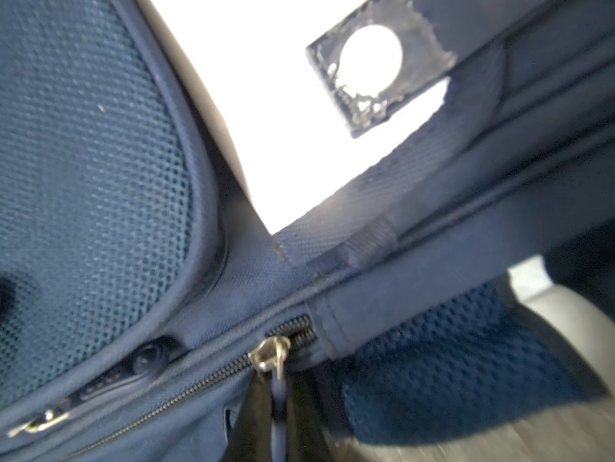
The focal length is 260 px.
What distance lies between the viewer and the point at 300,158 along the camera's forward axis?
0.212 ft

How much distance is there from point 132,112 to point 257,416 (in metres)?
0.080

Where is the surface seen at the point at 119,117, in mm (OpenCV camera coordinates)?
(-48, -27, 60)

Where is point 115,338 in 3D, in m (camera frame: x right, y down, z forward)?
(-0.051, 0.027, 0.062)

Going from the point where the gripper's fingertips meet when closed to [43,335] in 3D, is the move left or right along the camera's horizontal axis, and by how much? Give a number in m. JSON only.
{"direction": "left", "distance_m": 0.062}

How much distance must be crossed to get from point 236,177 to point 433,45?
52 mm

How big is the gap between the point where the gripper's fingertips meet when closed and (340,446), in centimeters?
7.0

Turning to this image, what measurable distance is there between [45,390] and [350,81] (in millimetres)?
110

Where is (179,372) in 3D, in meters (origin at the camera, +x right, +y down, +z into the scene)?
(-0.043, 0.044, 0.082)

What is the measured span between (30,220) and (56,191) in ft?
0.044

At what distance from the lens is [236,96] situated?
64 millimetres

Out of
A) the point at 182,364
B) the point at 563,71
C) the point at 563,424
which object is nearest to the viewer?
the point at 563,71

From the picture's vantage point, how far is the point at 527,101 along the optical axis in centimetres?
6.2

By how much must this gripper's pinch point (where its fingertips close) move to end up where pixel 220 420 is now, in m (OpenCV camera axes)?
(-0.021, 0.017, 0.001)

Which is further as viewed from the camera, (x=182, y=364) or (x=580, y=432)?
(x=580, y=432)

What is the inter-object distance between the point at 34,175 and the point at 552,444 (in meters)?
0.230

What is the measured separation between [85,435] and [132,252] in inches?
2.79

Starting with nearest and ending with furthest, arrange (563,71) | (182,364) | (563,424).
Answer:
(563,71), (182,364), (563,424)

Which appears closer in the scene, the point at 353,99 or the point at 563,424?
the point at 353,99

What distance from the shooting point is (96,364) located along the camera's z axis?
0.207 feet

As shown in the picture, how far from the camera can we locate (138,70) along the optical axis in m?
0.058

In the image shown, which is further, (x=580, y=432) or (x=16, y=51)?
(x=580, y=432)

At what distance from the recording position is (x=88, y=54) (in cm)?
5.9

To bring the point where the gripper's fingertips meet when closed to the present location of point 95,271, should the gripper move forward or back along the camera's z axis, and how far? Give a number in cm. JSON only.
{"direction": "back", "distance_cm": 3.1}

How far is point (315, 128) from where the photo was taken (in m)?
0.064

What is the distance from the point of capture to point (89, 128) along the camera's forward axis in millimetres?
62

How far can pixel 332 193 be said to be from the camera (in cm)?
6.6
